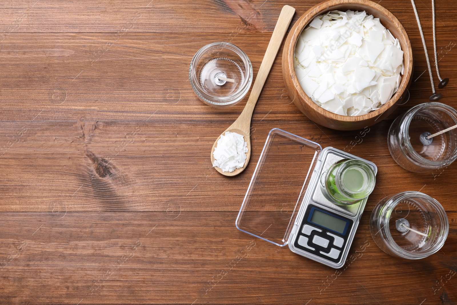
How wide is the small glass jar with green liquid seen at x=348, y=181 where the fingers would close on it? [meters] 0.044
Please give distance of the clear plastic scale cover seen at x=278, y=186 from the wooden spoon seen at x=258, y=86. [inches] 4.5
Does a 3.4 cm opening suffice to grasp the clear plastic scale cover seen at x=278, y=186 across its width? no
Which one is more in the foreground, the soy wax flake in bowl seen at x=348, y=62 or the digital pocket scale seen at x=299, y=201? soy wax flake in bowl
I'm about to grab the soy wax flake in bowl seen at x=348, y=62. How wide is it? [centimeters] 10.8
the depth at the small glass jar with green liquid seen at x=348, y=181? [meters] 0.342
